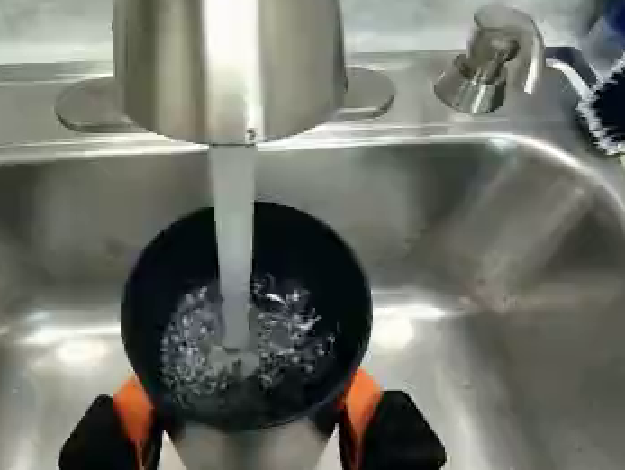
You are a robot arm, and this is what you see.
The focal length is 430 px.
the point at (99, 60) depth	36 cm.
range the point at (200, 159) to the point at (591, 319)	32 cm.
3D distance between the point at (532, 101) and the point at (99, 60)	36 cm.
estimated depth of the point at (532, 101)	39 cm.
d(the point at (78, 386), the point at (562, 108))	50 cm.
the point at (78, 386) depth estimate	38 cm.
